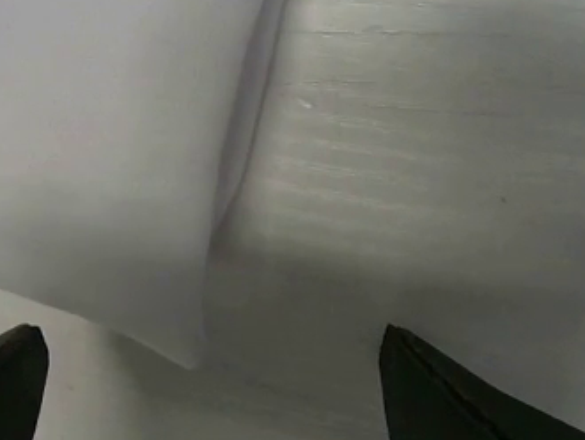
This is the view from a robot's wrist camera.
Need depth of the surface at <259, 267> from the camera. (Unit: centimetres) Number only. 15.2
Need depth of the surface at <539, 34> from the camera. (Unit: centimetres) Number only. 12.7
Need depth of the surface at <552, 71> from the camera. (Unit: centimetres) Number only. 12.8
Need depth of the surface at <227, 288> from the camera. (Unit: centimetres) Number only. 15.5
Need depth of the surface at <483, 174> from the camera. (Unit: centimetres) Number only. 13.6
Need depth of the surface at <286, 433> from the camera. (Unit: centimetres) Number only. 16.2
